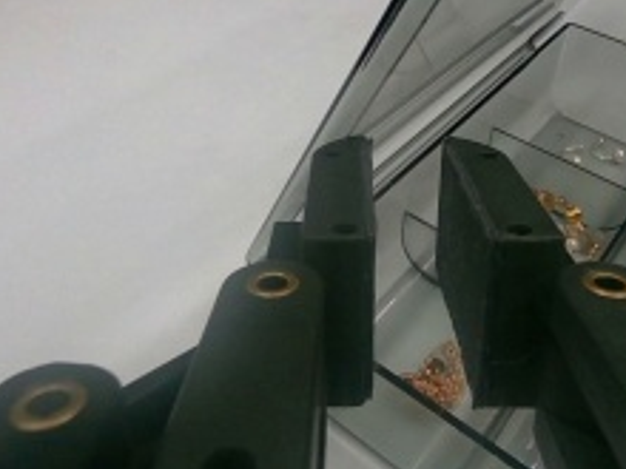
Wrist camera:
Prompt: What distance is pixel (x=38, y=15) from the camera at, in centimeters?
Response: 34.2 cm.

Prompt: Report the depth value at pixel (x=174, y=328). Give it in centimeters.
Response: 20.4 cm.

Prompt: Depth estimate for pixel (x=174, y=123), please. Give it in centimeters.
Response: 27.7 cm.

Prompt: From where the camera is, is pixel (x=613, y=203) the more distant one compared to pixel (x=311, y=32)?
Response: No.

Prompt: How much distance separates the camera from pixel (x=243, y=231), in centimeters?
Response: 23.3 cm.

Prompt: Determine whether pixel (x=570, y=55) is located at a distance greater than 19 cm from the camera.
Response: Yes.

